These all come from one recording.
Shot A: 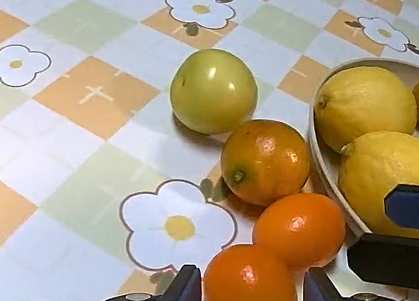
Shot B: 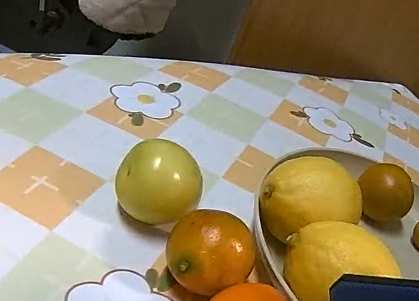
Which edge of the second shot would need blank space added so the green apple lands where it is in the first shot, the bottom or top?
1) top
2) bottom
2) bottom

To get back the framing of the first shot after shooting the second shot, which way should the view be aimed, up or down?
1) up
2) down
2) down

